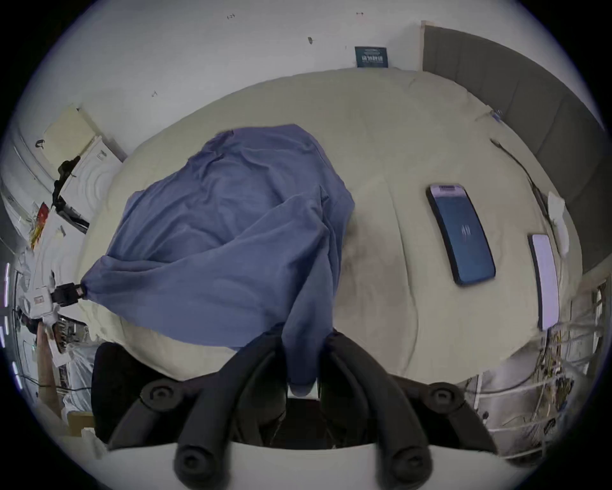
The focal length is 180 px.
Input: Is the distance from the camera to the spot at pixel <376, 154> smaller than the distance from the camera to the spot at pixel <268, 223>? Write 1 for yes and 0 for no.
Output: 0
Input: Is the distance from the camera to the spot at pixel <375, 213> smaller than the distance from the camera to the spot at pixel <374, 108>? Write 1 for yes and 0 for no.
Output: 1
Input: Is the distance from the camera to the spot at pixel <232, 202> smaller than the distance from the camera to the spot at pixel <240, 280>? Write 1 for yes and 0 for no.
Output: 0
